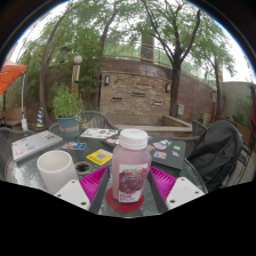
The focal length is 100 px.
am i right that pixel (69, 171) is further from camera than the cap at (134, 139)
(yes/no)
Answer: yes
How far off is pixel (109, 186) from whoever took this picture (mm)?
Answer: I'd say 214 millimetres.
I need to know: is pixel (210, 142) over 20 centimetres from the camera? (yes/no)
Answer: yes
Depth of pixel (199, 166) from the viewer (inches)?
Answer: 14.6 inches, roughly.
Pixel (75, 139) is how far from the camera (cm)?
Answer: Approximately 46.2 centimetres.
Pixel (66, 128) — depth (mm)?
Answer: Its depth is about 445 millimetres.
